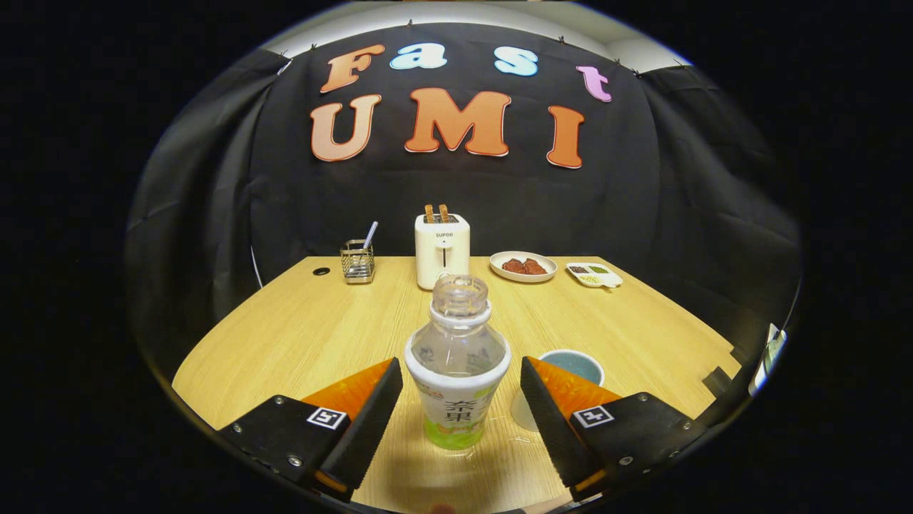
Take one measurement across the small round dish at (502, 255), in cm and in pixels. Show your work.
Actual size ≈ 18.6 cm
Opposite edges: (490, 262), (556, 271)
Size in the image = sqrt((556 - 490)^2 + (271 - 262)^2) = 67 px
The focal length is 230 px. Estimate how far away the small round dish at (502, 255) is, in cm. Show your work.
Depth = focal length * actual size / size in the image = 230 * 18.6 / 67 = 63.9 cm
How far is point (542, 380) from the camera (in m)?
0.11
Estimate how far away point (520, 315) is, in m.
0.42
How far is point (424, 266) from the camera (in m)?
0.47
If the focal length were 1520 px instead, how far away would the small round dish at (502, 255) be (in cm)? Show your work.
Depth = focal length * actual size / size in the image = 1520 * 18.6 / 67 = 422.0 cm
